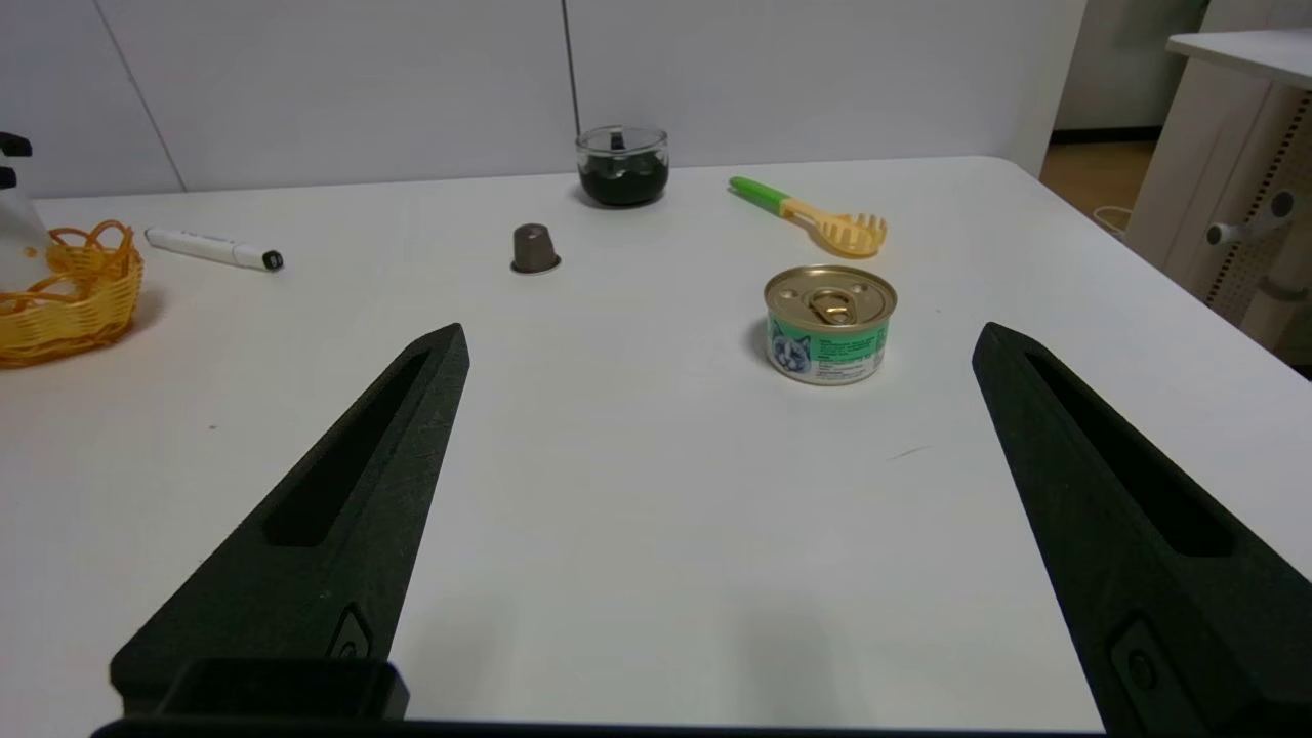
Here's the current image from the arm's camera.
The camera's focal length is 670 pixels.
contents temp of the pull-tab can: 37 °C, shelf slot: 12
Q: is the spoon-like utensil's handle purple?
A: No, it's green.
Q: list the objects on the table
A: A yellow wicker basket, a white marker, a small brown capsule, a glass bowl with dark contents, a green and yellow slotted utensil, and a small can with a pull tab.
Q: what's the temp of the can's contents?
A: The can's contents are at 37 °C.
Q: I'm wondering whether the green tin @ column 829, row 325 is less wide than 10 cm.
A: Yes.
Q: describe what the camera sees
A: A dark two-fingered gripper is open over a white table with a few small household items spread across it.
